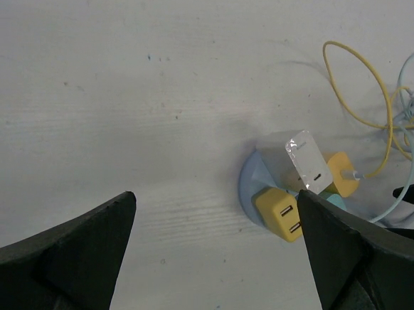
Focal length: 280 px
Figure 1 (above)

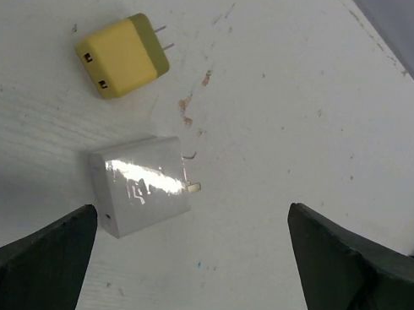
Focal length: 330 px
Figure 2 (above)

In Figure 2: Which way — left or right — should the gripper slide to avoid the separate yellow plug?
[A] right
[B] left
A
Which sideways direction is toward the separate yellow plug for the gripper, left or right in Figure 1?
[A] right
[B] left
A
